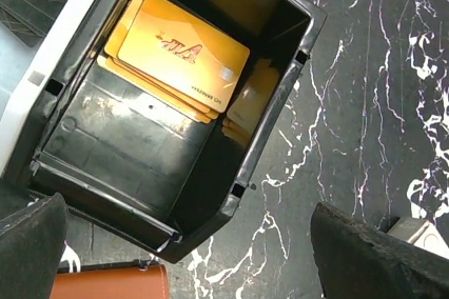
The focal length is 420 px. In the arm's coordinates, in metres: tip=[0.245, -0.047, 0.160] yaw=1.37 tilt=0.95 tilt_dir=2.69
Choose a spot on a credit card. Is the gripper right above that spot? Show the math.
Credit card: pixel (170, 43)
Where the gripper would land: (121, 189)
Gap right in the picture ≈ 0.030 m
Gap up in the picture ≈ 0.102 m
Picture right, in the arm's axes = (cos(yaw), sin(yaw)) = (cos(1.37), sin(1.37)) = (0.199, 0.980)
Picture up, in the arm's axes = (-sin(yaw), cos(yaw)) = (-0.980, 0.199)
Move = gap right × picture right + gap up × picture up = 0.030 × (0.199, 0.980) + 0.102 × (-0.980, 0.199) = (-0.094, 0.050) m
New position = tip + move = (0.245, -0.047) + (-0.094, 0.050) = (0.151, 0.003) m
Length of the move = √((-0.094)² + 0.050²) = 0.106 m
Lined up (within 0.02 m)? 0.106 ≥ 0.02, so no
